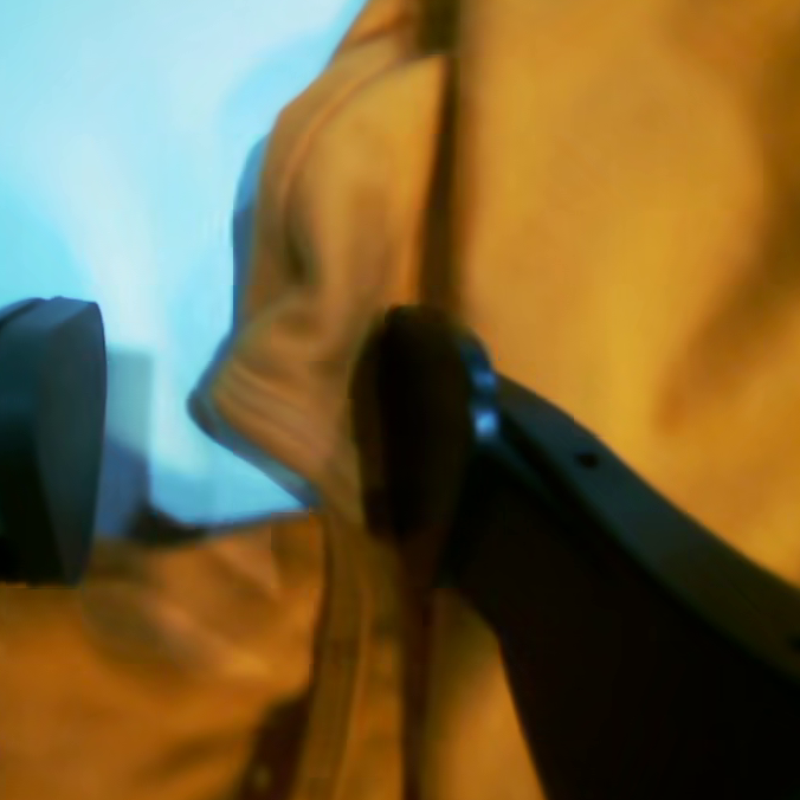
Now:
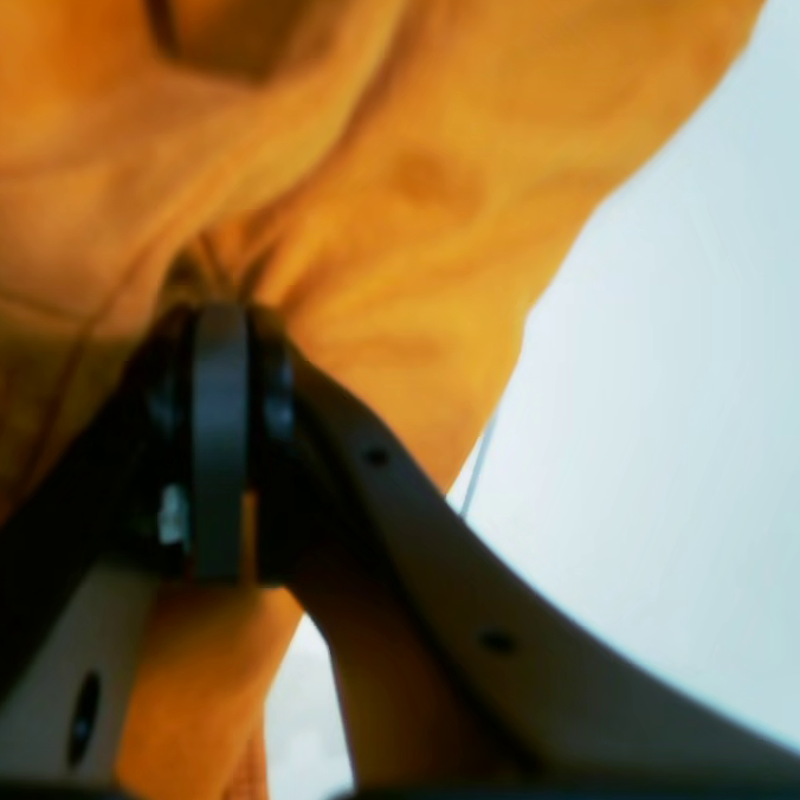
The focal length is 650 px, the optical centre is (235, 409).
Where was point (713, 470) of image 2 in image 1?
out of view
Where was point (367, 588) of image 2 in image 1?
on the gripper
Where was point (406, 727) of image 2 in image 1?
on the gripper
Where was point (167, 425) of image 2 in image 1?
on the gripper
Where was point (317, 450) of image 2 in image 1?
on the gripper
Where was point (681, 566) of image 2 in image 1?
out of view
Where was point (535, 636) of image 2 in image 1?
on the gripper
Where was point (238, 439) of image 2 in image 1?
moved
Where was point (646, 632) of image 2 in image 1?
out of view
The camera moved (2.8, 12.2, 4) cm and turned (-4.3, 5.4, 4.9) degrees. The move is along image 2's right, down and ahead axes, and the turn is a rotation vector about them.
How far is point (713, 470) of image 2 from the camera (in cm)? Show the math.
Match in image 1: out of view, so can't triangulate
Depth ≈ 14.6 cm
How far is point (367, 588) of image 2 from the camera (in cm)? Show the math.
Match in image 1: it moves with the camera, so can't triangulate
Depth ≈ 7.0 cm
